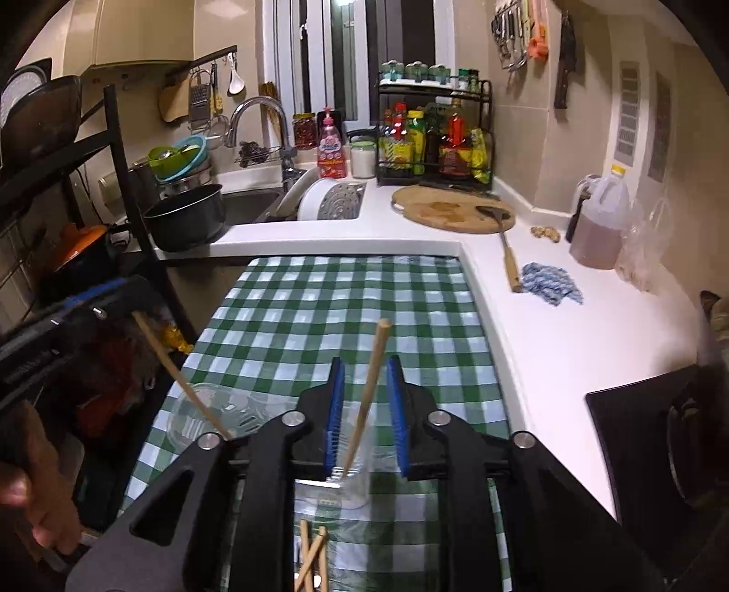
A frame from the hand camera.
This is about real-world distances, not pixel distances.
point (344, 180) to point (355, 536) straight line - 1.024 m
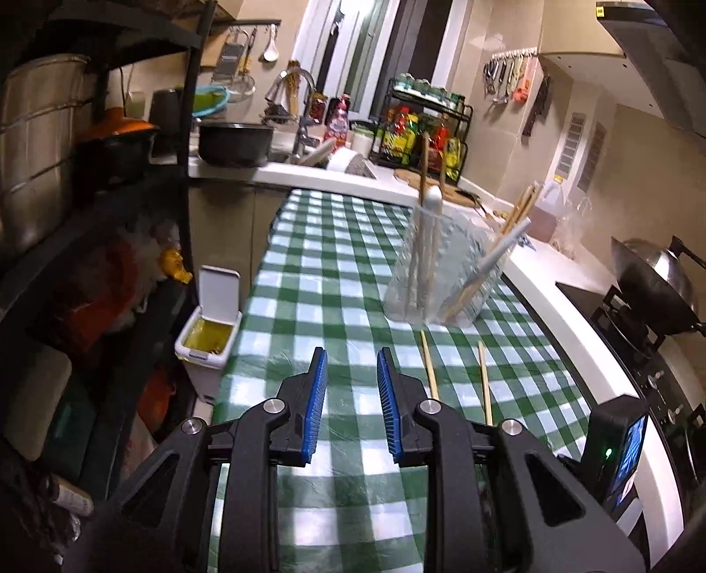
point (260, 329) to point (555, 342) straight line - 0.470 m
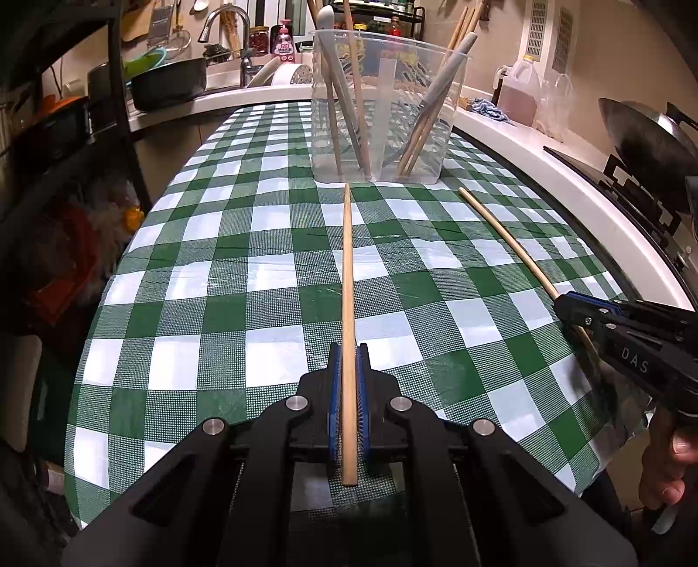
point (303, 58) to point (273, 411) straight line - 1.237 m
